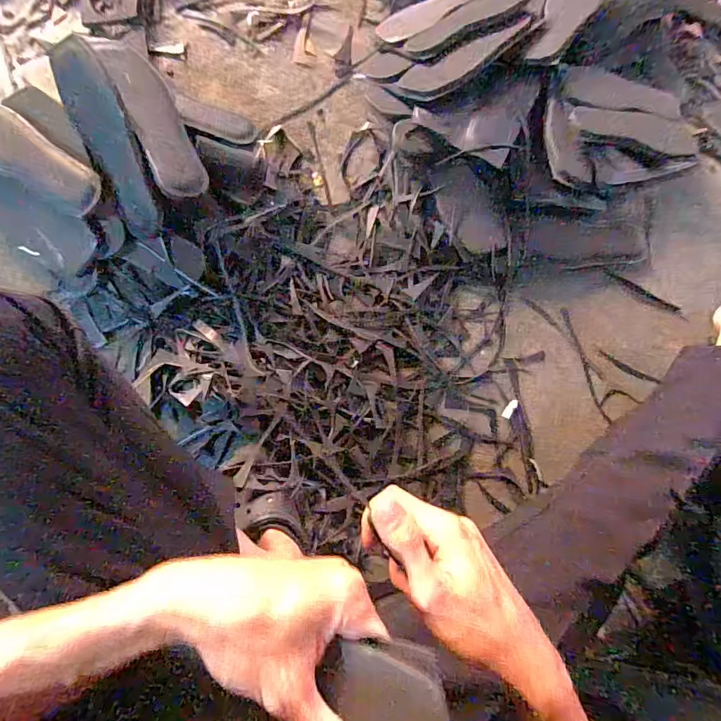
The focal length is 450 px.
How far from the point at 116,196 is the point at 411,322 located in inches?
17.59

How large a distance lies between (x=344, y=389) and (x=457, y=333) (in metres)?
0.204

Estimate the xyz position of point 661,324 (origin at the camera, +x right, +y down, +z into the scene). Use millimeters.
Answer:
(502, -60, 773)

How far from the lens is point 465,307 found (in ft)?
2.364

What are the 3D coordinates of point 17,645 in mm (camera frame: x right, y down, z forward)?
(-187, 155, 237)

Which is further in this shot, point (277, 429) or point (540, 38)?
point (540, 38)

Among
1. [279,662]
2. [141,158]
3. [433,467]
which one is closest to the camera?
[279,662]

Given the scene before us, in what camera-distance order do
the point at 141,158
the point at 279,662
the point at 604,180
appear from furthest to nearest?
the point at 604,180, the point at 141,158, the point at 279,662

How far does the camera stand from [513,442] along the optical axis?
0.696 m

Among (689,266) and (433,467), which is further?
(689,266)

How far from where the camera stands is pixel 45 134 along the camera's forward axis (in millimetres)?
575

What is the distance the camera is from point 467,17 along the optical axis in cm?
79.4

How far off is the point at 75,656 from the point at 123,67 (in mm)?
653

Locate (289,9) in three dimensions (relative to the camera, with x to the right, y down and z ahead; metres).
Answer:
(-0.125, -0.608, 0.776)

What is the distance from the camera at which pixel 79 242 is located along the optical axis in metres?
0.590

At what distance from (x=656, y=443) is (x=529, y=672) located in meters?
0.585

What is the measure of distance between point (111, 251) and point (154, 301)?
8.3 centimetres

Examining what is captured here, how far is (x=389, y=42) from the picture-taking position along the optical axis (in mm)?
788

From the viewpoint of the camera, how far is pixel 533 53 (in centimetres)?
75.9

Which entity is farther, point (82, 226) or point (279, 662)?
point (82, 226)

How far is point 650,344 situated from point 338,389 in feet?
1.726

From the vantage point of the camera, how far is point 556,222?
753 mm

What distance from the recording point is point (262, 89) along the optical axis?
2.425 feet
